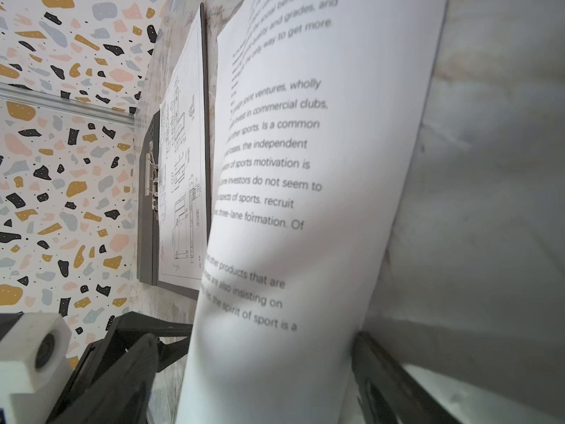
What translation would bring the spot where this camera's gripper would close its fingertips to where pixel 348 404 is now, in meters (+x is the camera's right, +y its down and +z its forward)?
(0.039, 0.026, 0.009)

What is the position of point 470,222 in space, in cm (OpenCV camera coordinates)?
(5.4, 0.3, 7.6)

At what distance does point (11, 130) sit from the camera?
0.61m

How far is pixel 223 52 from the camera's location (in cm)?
20.9

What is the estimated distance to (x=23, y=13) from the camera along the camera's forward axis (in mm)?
430

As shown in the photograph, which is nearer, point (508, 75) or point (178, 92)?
point (508, 75)

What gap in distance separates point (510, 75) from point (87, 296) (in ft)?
3.12

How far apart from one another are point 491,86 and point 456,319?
6.3 centimetres

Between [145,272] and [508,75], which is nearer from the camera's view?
[508,75]

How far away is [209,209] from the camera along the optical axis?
22.6cm

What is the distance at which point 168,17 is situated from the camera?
15.93 inches

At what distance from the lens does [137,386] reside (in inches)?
2.93

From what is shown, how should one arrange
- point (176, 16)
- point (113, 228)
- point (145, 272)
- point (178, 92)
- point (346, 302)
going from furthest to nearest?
point (113, 228)
point (145, 272)
point (176, 16)
point (178, 92)
point (346, 302)

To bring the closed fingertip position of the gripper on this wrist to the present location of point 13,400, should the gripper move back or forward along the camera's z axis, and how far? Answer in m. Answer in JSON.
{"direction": "forward", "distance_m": 0.025}

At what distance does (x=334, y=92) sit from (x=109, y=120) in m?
0.96

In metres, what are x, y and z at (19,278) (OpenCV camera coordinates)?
(-0.742, 0.177, 0.589)

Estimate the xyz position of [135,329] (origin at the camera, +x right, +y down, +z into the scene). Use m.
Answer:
(-0.132, 0.099, 0.200)

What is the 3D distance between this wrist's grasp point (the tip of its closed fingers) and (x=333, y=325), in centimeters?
3.2

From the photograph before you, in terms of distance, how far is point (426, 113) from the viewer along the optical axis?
85mm

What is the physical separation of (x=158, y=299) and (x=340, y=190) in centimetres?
39.3

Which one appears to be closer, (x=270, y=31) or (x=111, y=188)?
(x=270, y=31)

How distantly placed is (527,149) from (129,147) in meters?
0.98

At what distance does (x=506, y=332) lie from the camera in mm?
69

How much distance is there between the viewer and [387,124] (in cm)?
8.8

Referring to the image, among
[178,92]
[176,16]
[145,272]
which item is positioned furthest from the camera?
[145,272]

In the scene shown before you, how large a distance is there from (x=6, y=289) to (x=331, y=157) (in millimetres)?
940

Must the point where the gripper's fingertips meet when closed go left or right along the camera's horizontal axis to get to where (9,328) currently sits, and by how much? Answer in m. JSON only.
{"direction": "left", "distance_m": 0.142}
